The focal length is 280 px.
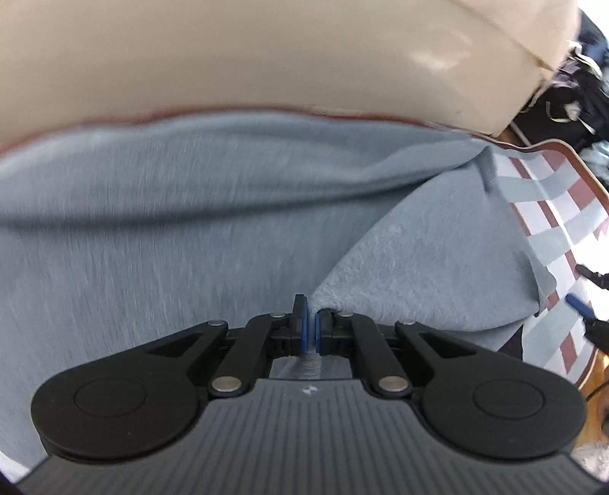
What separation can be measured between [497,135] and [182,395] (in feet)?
2.684

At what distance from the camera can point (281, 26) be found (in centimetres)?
24.3

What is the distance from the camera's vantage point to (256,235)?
23.6 cm

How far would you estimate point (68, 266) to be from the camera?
0.576 ft

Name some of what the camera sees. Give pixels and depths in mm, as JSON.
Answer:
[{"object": "grey garment", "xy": [228, 213], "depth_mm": 236}, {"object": "beige sofa", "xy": [266, 57], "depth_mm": 276}]

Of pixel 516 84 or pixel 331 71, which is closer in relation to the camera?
pixel 331 71

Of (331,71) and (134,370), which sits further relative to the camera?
(331,71)

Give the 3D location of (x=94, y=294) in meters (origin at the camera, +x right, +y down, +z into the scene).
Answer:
(-0.170, 0.031, 0.177)

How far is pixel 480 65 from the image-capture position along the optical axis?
378mm

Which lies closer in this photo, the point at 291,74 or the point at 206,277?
the point at 206,277

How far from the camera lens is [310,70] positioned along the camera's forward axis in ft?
1.033

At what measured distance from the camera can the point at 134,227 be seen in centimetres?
20.7

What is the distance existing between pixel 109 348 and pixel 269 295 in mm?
134

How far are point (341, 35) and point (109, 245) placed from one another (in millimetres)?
350

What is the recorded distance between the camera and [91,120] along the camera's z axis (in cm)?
23.5

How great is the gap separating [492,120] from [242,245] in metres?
0.669

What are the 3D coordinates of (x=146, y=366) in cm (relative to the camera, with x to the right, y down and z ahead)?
(-4.4, 3.0, 6.4)

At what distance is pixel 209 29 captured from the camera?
0.702 ft
